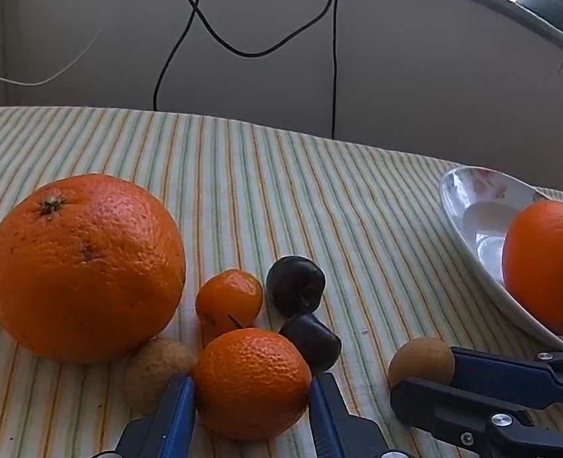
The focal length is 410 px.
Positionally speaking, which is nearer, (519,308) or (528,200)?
(519,308)

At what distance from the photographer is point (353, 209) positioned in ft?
0.817

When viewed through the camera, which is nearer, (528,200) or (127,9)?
(528,200)

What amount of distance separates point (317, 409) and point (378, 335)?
0.268 feet

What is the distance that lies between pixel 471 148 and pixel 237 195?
0.477 m

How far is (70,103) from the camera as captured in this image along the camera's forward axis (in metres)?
0.439

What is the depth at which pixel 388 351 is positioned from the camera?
0.170 m

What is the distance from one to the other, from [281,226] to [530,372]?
142 mm

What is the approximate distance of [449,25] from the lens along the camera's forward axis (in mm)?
450

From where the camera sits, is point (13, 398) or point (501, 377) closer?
point (13, 398)

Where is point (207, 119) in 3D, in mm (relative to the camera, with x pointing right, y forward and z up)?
(-55, 298, 83)

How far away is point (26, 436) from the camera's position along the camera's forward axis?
101 mm

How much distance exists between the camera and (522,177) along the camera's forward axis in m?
0.618

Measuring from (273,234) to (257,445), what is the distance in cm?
11.3

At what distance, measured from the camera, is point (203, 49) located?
0.435 meters

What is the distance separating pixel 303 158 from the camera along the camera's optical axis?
28.5 cm

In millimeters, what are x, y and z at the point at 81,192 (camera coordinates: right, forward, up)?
(-65, 123, 13)
